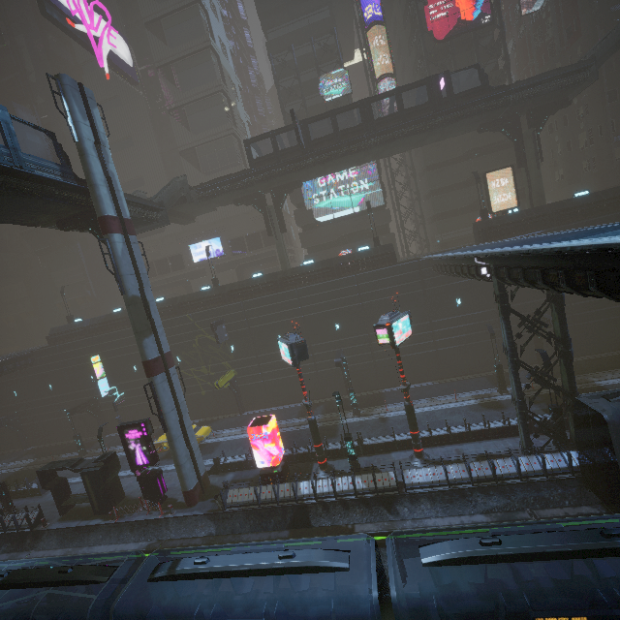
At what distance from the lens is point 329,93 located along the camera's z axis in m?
36.5

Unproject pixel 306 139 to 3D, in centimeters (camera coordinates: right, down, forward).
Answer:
(-32, -1624, 2961)

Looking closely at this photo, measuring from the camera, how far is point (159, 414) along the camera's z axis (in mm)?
19500

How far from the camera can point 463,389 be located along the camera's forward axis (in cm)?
2733

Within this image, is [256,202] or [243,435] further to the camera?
[256,202]

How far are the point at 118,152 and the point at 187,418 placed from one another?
1833 inches

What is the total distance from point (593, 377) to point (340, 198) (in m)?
30.7

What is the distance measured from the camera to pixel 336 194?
1548 inches

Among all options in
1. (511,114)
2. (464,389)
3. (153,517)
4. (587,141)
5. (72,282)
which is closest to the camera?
(153,517)

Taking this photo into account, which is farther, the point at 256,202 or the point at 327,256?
the point at 327,256

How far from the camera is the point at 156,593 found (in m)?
10.8

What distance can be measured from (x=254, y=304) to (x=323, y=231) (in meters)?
14.8

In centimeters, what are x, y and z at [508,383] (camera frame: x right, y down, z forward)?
(1702, 628, 2662)

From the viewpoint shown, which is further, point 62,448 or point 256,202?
point 62,448

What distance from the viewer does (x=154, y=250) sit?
177ft

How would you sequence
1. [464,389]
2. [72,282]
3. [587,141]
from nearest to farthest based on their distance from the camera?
[464,389]
[587,141]
[72,282]

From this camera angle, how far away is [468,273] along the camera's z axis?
19.1 metres

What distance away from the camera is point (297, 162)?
30297 millimetres

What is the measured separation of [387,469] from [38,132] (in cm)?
6801

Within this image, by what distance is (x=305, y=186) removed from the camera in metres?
39.9

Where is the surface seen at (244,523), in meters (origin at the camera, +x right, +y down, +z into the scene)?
(-3.95, 12.90, 18.72)

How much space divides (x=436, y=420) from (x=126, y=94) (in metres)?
59.8

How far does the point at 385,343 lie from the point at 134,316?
49.9 feet
